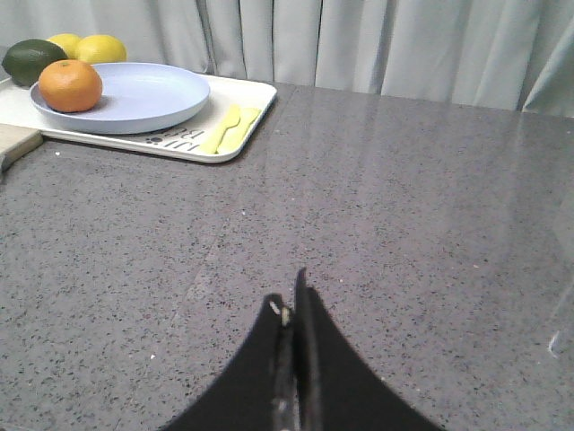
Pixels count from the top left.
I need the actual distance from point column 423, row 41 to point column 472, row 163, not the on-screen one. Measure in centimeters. approx 25 centimeters
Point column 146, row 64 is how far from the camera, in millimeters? It's roughly 681 millimeters from the lens.
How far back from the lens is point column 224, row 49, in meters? Close to 0.75 meters.
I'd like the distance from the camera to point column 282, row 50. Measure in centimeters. About 74 centimeters from the camera.
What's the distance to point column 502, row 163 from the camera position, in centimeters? That's 55 centimeters.
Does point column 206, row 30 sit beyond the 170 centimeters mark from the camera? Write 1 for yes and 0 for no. 0
